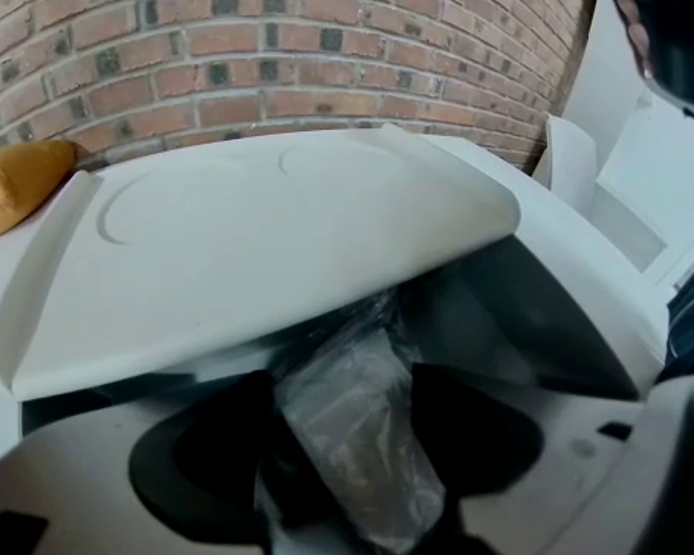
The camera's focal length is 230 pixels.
Measure the spot at (231, 320) to the spot at (441, 81), straight line.
A) 1365 millimetres B) 653 millimetres C) 5953 millimetres D) 2850 millimetres
=> B)
Give the 3D distance separating the spot at (321, 263) and the spot at (251, 214).
A) 49 millimetres B) 29 millimetres
=> A)
Which one is farther, camera-wise: the spot at (321, 263) or the spot at (441, 81)?
A) the spot at (441, 81) B) the spot at (321, 263)
=> A)
Of the two, the spot at (231, 320) and the spot at (441, 80), which is closest to the camera?
A) the spot at (231, 320) B) the spot at (441, 80)
=> A)
What's the camera's distance to the spot at (251, 214)?
A) 216 millimetres B) 47 millimetres C) 464 millimetres D) 101 millimetres
=> D)
In this image, is the spot at (142, 295) over 130 millimetres away from the camera?
A) No B) Yes
=> A)
how far apart the spot at (441, 80) and the spot at (142, 295)
A) 428 millimetres B) 663 millimetres
=> B)
Along the viewing direction, how far away is the spot at (152, 245)?
A) 74 millimetres B) 40 millimetres
=> A)
